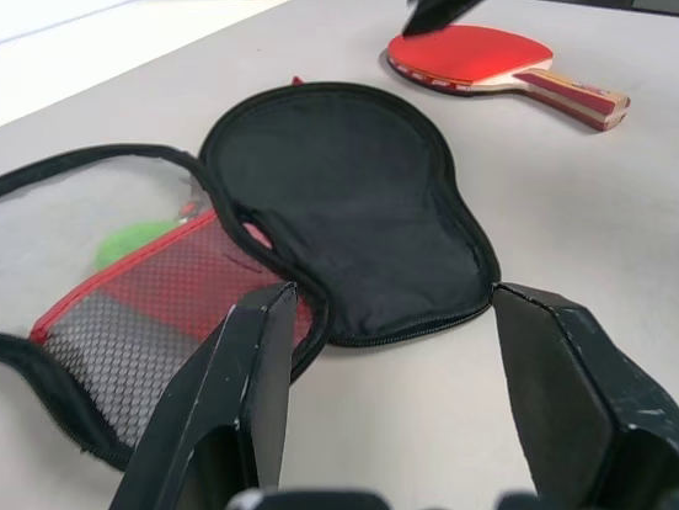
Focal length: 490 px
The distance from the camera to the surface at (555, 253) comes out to 0.294 meters.
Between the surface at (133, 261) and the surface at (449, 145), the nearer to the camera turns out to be the surface at (133, 261).
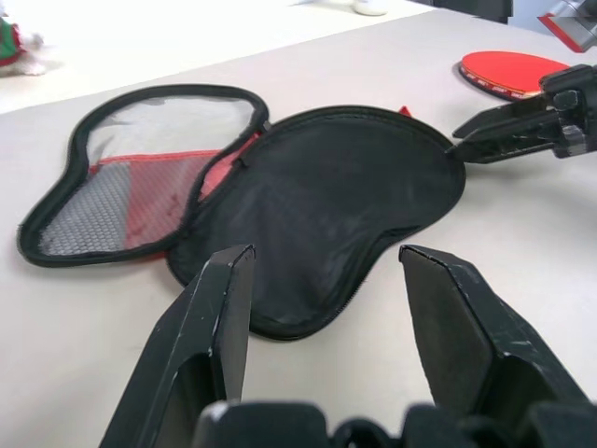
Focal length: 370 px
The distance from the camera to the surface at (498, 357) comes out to 0.062 meters.
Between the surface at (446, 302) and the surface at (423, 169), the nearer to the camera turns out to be the surface at (446, 302).
